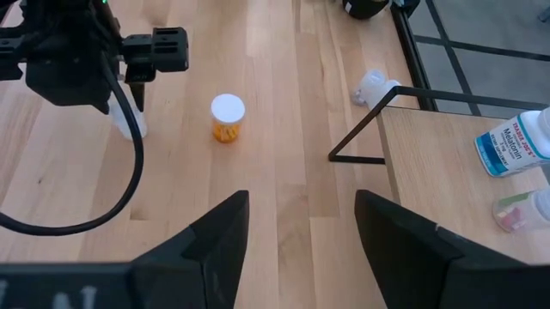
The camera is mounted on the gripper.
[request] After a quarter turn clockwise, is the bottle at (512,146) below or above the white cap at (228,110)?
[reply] below
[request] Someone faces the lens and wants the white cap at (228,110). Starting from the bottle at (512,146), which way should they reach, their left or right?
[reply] right
